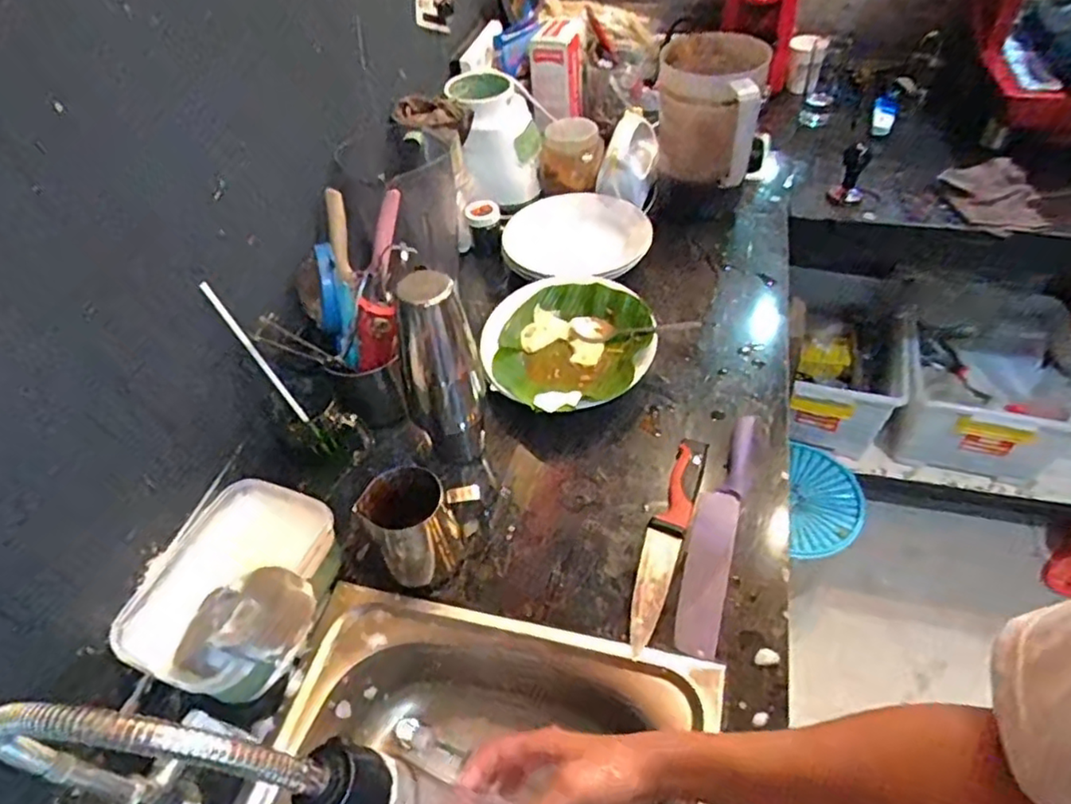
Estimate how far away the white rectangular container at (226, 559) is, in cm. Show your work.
Edge pixels: (280, 485), (179, 689)
True size parallel to the image plane ≈ 22.8 cm
Size in the image = √((280 - 179)² + (689 - 485)²) = 228 px
Focal length ≈ 640 px
Distance from the camera = focal length · true size / size in the image = 640 · 22.8 / 228 = 64.0 cm
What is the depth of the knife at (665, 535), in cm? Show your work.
Edge pixels: (691, 448), (630, 648)
True size parallel to the image plane ≈ 22.4 cm
Size in the image = √((691 - 630)² + (648 - 448)²) = 209 px
Distance from the camera = focal length · true size / size in the image = 640 · 22.4 / 209 = 68.6 cm
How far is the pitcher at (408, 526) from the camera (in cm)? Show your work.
Edge pixels: (356, 500), (479, 499)
True size parallel to the image plane ≈ 12.8 cm
Size in the image = √((479 - 356)² + (500 - 499)²) = 123 px
Distance from the camera = focal length · true size / size in the image = 640 · 12.8 / 123 = 66.6 cm
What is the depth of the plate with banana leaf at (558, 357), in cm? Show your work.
Edge pixels: (479, 345), (658, 345)
True size parallel to the image plane ≈ 23.8 cm
Size in the image = 658 - 479 = 179 px
Distance from the camera = focal length · true size / size in the image = 640 · 23.8 / 179 = 85.1 cm
